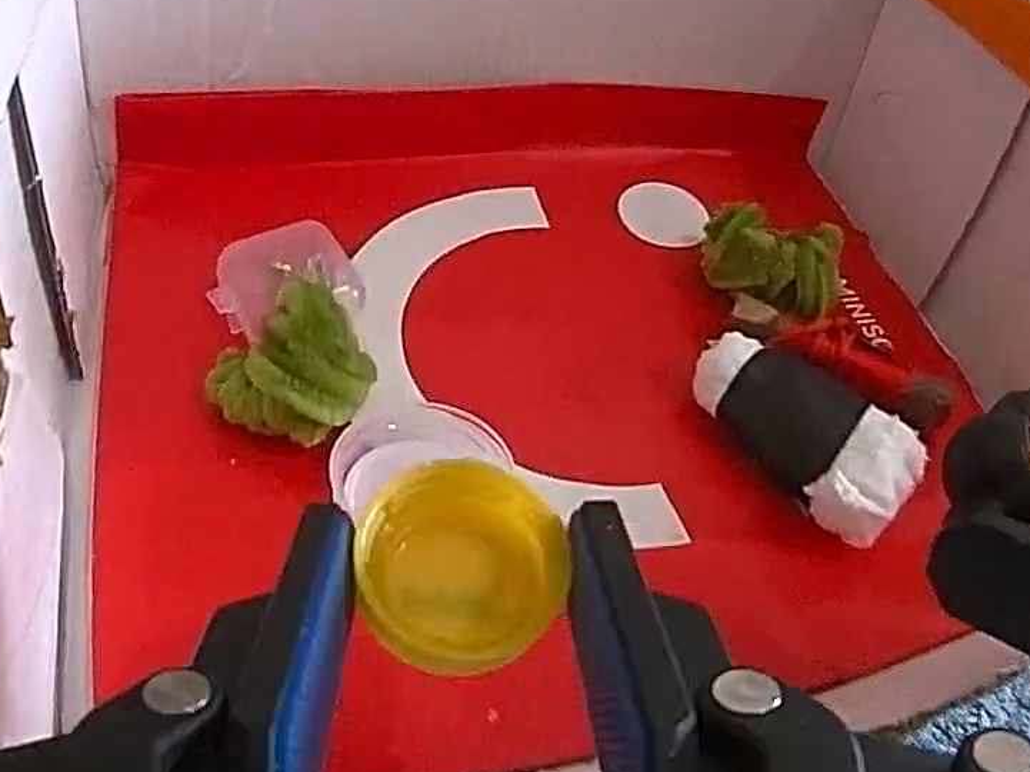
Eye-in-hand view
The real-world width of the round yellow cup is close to 2.9cm.
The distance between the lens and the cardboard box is 24.5cm.
